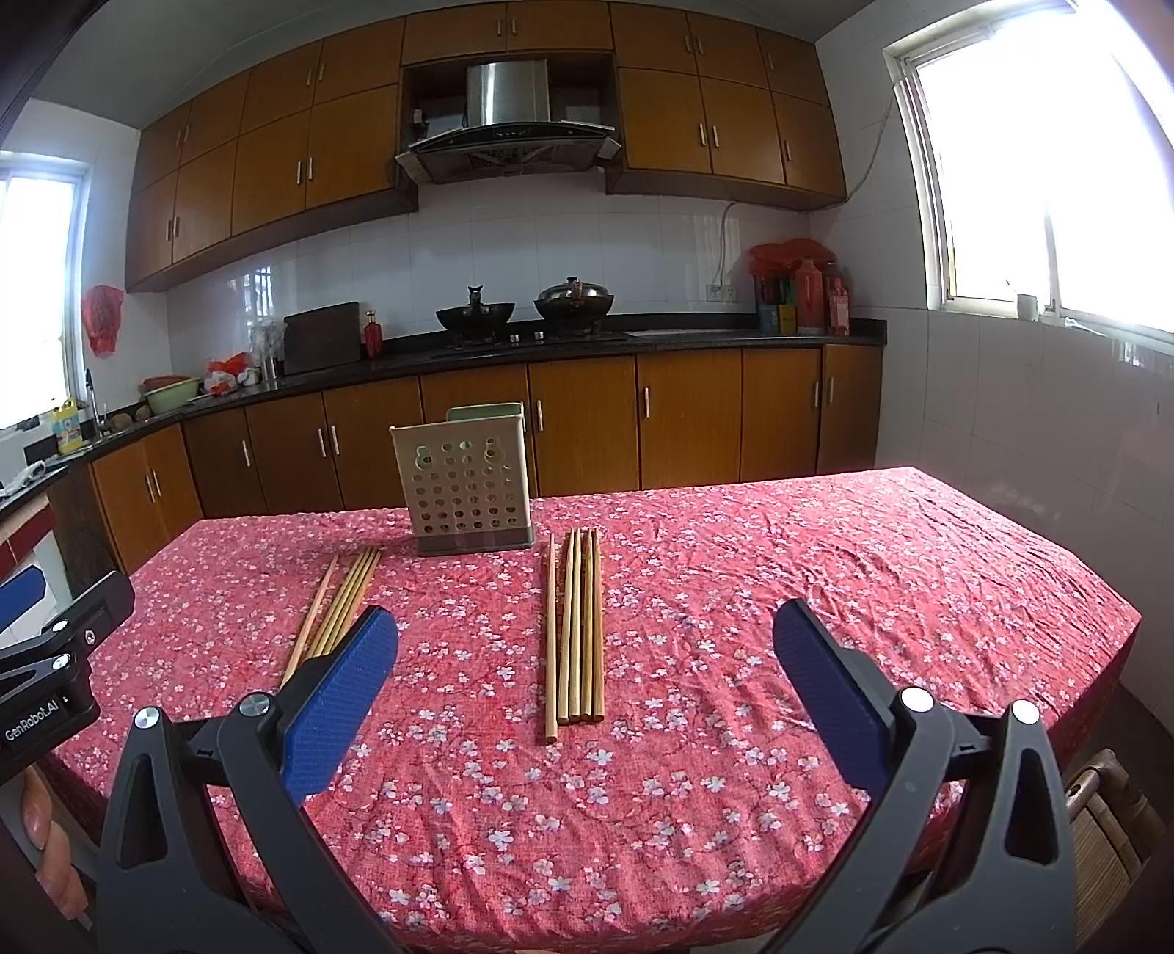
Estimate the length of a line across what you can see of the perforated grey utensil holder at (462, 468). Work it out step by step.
Actual span ≈ 12.7 cm
Opposite edges: (402, 485), (527, 474)
Span in pixels = √((527 - 402)² + (485 - 474)²) = 125 px
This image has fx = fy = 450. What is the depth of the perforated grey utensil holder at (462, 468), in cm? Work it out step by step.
Depth = focal length · actual span / span in pixels = 450 · 12.7 / 125 = 45.7 cm
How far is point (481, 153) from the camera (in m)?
1.424
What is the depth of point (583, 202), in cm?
182.9
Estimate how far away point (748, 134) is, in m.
1.464
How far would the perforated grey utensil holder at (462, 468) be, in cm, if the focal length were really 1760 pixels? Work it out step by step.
Depth = focal length · actual span / span in pixels = 1760 · 12.7 / 125 = 178.8 cm
